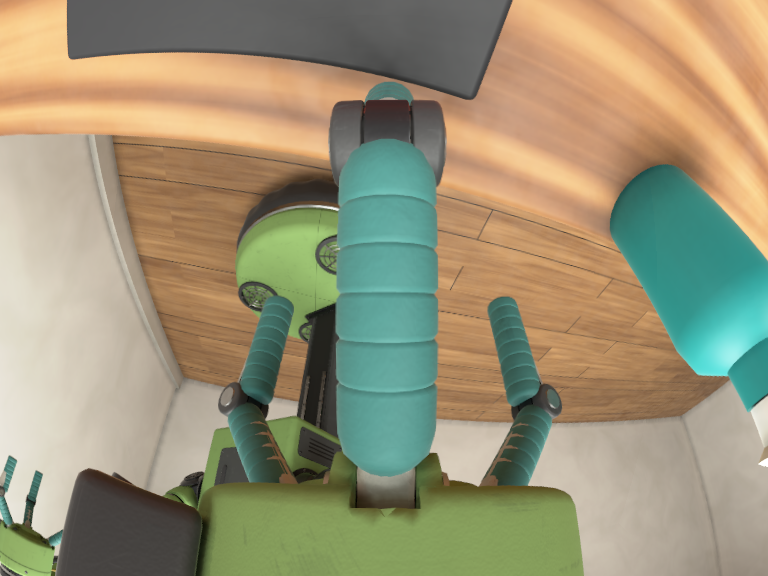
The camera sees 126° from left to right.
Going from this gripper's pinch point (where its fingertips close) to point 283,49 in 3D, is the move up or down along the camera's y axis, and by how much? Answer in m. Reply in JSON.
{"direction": "up", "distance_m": 0.061}

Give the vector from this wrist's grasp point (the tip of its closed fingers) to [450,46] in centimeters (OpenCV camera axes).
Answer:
(1.8, -6.0, -4.5)

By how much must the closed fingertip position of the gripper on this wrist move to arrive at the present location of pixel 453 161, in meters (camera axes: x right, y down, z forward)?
(0.037, -0.059, 0.054)

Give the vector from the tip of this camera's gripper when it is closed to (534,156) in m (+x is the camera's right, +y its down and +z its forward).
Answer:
(0.085, -0.063, 0.048)

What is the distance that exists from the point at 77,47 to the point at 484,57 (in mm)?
149

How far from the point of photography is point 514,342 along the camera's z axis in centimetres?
12.9

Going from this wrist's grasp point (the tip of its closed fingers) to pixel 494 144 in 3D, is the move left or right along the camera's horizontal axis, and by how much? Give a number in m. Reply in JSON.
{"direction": "right", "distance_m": 0.059}

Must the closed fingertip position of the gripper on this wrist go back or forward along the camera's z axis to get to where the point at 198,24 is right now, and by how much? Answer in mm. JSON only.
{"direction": "back", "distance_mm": 55}

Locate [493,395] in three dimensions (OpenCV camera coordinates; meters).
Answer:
(0.678, 0.665, 2.013)

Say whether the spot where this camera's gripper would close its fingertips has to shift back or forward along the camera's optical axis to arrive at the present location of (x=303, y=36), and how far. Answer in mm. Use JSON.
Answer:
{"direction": "back", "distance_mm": 48}

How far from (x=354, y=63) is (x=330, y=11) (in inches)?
0.74

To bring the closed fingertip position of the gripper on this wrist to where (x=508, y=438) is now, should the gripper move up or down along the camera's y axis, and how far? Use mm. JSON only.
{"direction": "down", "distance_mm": 63}

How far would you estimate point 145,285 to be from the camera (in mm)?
1341

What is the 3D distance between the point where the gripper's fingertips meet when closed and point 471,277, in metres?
1.21

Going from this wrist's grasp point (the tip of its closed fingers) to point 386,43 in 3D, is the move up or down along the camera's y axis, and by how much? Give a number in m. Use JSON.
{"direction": "up", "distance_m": 0.060}

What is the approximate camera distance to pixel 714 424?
7.499ft

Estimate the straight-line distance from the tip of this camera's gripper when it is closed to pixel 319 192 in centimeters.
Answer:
84.1

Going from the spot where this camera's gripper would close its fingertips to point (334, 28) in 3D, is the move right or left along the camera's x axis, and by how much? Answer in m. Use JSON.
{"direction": "left", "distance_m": 0.017}

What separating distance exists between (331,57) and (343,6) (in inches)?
0.67

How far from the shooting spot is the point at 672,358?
180.5 cm
